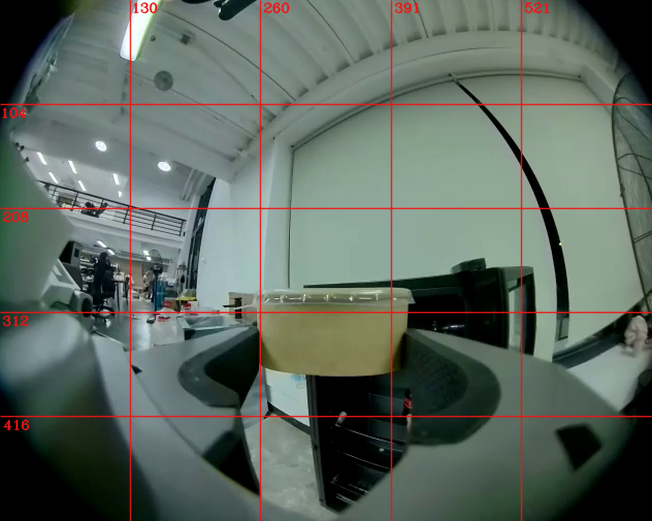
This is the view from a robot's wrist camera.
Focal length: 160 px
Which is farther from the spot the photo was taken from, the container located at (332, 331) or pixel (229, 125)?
pixel (229, 125)
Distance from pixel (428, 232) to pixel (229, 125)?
249.4 cm
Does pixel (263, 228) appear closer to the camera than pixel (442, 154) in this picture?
no
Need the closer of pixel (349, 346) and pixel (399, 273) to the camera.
pixel (349, 346)
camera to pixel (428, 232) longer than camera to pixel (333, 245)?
no
